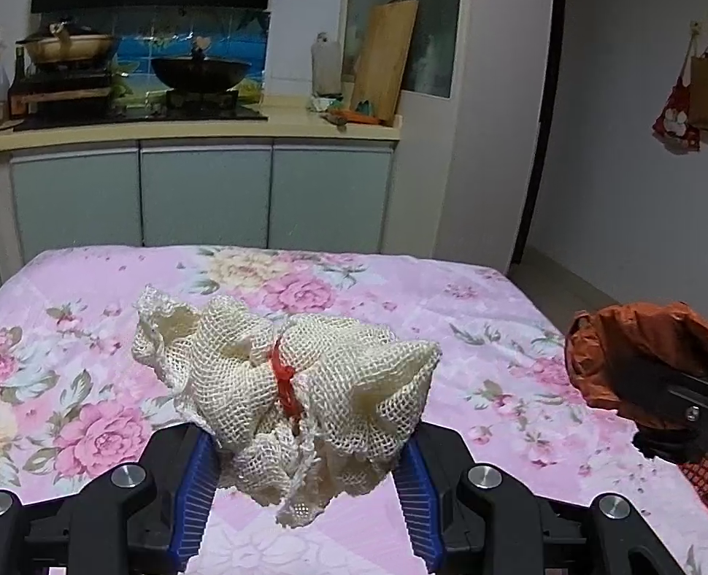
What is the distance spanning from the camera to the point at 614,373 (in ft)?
0.524

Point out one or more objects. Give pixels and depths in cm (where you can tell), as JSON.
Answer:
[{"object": "wrapper", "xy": [660, 342], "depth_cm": 13.7}, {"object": "floral tablecloth", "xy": [11, 419], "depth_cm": 26.1}, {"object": "cream mesh bag", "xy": [285, 390]}]

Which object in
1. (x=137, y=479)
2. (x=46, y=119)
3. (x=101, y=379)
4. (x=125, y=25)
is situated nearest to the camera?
(x=137, y=479)

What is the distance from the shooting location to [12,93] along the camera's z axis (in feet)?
3.637

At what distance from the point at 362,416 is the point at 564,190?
263.2 centimetres

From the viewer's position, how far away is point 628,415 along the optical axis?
0.156 meters

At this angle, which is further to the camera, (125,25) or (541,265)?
(541,265)

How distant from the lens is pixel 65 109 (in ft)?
3.438

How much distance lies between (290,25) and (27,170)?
112.2cm

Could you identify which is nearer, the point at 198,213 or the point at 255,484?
the point at 255,484

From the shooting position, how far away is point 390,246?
143.0 centimetres

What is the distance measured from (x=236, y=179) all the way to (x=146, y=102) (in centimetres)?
50.2

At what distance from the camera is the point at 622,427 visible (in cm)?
35.1

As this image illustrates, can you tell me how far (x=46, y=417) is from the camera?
27.4 cm

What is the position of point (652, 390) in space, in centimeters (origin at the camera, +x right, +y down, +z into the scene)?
(11.6, 3.9, 14.2)

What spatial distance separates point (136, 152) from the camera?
1.025m

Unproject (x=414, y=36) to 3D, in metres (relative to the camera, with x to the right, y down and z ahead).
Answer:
(0.198, -0.738, 1.176)

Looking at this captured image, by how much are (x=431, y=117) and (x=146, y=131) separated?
76.2cm
